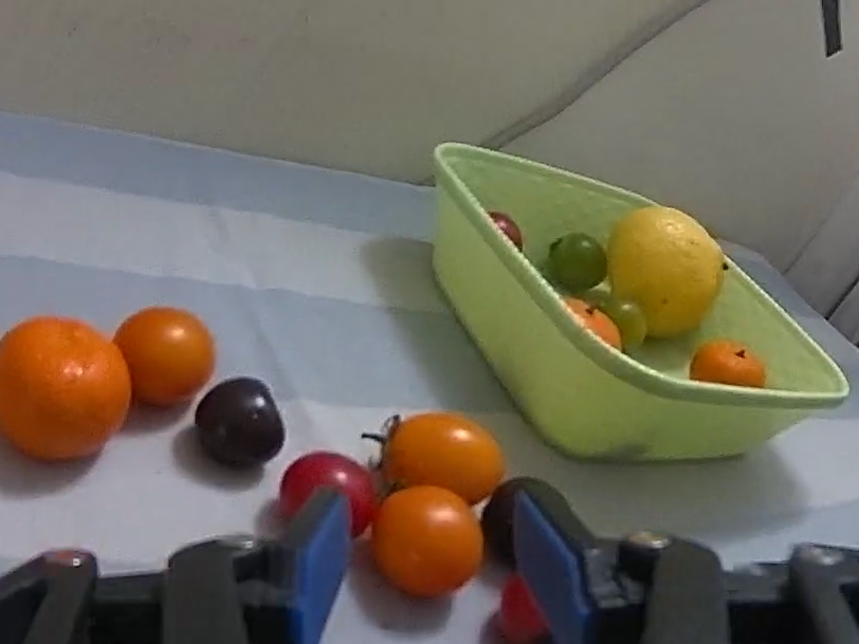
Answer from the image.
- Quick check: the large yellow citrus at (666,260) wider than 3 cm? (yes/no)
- Yes.
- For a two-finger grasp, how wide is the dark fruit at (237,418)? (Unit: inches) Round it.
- Close to 1 in.
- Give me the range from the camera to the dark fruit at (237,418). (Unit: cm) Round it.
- 21 cm from the camera.
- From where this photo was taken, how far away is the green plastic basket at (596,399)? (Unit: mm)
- The green plastic basket at (596,399) sits about 265 mm away.
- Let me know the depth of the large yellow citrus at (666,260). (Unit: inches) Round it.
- Roughly 14 in from the viewpoint.
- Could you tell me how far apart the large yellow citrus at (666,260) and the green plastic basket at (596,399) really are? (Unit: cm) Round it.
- I get 12 cm.
